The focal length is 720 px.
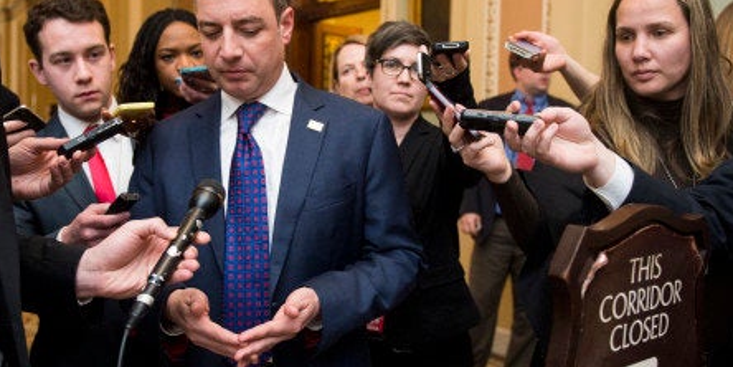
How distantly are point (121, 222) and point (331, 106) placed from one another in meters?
0.52

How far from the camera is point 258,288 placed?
1.46m

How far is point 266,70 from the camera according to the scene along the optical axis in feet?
5.04

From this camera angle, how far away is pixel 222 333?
1.29 metres

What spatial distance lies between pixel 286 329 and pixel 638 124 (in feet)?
3.03

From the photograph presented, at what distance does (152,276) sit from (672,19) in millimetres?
1262

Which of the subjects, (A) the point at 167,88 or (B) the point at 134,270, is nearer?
(B) the point at 134,270

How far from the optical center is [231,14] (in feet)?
4.90

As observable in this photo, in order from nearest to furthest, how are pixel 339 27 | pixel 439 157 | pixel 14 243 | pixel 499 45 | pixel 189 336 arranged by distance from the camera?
pixel 14 243 < pixel 189 336 < pixel 439 157 < pixel 499 45 < pixel 339 27

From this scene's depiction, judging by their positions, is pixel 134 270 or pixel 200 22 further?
pixel 200 22

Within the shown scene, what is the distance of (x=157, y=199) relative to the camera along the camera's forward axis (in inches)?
60.8

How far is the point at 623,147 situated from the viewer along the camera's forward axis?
160cm

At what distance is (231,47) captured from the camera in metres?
1.49

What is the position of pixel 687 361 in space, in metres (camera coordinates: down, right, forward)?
(0.30, 0.55, 1.29)

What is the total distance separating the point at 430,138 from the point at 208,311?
3.66 feet

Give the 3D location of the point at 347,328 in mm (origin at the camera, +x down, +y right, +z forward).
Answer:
(284, -38, 1422)

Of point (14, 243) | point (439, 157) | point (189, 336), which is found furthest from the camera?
point (439, 157)

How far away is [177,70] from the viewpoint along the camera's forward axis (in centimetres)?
235

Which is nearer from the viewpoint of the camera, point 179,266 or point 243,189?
point 179,266

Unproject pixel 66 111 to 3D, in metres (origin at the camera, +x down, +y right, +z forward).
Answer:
(-0.20, -0.82, 1.92)

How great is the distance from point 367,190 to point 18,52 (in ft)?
41.8

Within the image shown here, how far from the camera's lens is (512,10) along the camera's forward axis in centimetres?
452

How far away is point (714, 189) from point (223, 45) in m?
0.99
